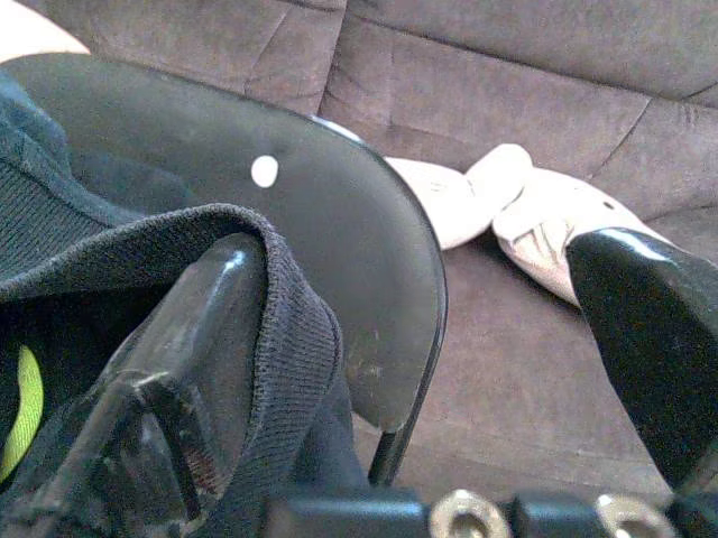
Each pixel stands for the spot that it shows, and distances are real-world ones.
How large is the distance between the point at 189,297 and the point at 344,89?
3.031ft

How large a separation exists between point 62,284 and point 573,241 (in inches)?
4.13

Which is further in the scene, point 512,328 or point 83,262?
point 512,328

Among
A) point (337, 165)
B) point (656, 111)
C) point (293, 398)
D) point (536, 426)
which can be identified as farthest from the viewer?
point (656, 111)

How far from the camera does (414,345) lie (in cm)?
27.6

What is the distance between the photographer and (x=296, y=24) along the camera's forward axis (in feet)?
2.901

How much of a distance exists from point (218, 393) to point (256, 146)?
0.261 meters

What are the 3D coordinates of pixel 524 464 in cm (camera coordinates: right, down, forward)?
(21.7, 26.7, 59.8)

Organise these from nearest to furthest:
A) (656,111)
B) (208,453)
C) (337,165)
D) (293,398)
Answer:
(208,453)
(293,398)
(337,165)
(656,111)

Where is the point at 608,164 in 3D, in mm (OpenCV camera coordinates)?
(491, -195, 895)

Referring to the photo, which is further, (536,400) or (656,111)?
(656,111)

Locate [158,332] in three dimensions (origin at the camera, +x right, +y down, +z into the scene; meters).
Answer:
(-0.027, 0.009, 0.061)

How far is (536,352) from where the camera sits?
0.648 m

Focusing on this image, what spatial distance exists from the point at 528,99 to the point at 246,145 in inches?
29.35

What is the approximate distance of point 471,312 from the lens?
667 millimetres

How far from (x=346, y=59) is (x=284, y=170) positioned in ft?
2.329

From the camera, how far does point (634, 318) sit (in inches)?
3.04

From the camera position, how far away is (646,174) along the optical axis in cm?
89.6

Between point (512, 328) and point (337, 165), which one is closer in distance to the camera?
point (337, 165)

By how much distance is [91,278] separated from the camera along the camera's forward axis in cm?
8.7

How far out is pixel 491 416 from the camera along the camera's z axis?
589mm

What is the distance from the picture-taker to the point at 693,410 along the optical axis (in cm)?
6.6

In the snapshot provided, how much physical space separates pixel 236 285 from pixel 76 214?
2.95 inches
